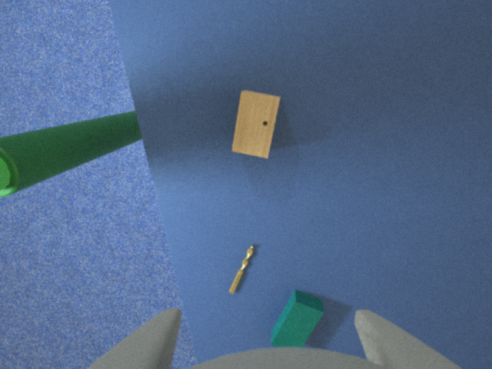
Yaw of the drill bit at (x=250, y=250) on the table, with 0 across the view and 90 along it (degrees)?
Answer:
approximately 69°
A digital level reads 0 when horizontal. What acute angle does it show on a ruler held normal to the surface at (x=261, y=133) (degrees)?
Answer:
approximately 90°
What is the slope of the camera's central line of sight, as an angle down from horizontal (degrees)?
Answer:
approximately 70°
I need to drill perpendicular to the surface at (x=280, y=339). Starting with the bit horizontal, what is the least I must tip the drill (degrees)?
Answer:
approximately 89°
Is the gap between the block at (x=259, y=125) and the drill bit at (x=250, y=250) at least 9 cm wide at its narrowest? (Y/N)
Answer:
Y
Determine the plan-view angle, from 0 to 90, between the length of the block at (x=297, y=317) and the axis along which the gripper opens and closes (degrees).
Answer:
approximately 69°
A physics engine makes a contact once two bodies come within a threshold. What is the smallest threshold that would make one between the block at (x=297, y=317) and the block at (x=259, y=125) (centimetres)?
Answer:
approximately 24 cm
